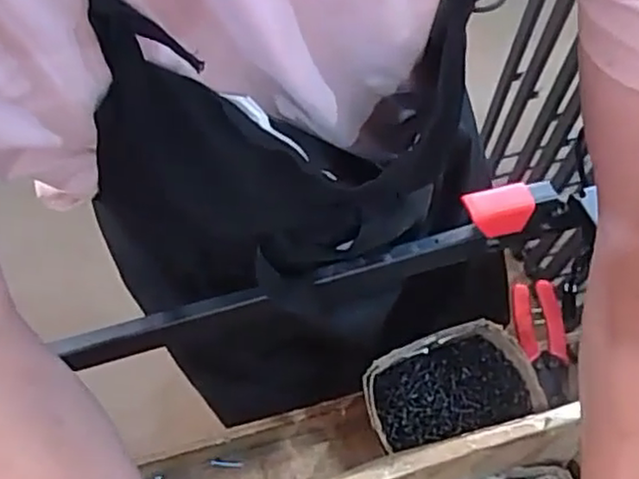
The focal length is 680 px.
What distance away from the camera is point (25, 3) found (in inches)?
10.25

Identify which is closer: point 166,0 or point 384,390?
point 166,0

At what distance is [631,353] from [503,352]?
339 millimetres

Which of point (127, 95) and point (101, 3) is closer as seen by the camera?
point (101, 3)

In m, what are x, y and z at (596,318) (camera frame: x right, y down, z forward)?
(0.157, 0.045, 0.381)

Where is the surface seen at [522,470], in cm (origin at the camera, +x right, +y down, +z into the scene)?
(17.3, 19.7, 57.5)

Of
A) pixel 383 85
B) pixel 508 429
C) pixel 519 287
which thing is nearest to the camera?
pixel 383 85

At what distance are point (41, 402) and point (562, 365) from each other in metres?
0.55

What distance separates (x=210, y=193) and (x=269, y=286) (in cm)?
12.4

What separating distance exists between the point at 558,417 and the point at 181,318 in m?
0.30

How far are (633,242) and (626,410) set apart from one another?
3.55 inches

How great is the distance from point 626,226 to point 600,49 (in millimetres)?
103

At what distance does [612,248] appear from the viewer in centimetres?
37.3

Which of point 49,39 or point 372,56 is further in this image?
point 372,56

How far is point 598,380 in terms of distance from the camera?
379 mm

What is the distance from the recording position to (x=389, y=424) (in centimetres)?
68.5

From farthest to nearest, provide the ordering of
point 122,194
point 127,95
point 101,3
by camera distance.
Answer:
1. point 122,194
2. point 127,95
3. point 101,3

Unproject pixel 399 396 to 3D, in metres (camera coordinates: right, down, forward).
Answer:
(0.082, 0.161, 0.698)

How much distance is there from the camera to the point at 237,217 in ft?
1.50

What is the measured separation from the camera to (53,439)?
0.36m

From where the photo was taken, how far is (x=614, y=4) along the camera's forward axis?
0.29 m

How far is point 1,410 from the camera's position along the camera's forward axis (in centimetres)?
35.1

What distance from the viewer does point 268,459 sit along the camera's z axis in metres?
0.74
